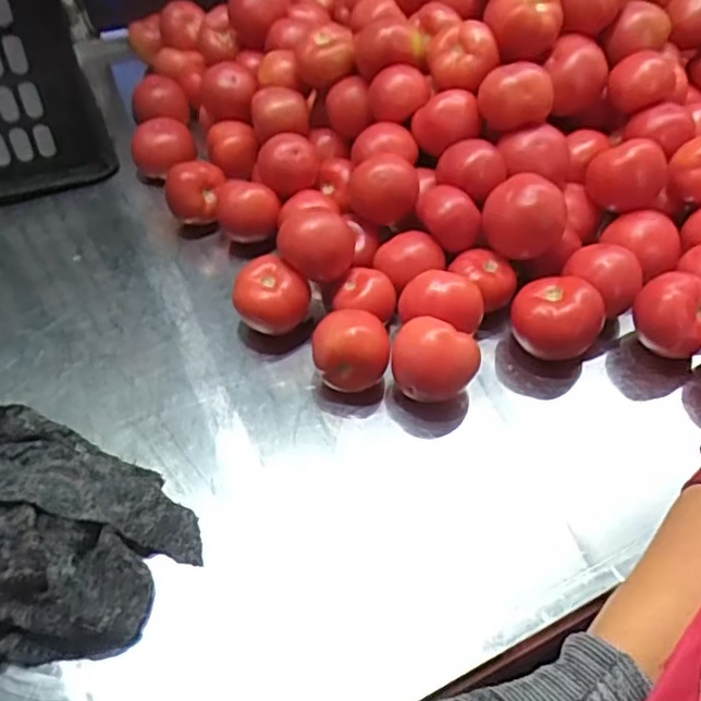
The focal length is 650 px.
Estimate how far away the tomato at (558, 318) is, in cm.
58.9
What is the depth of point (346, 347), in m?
0.545
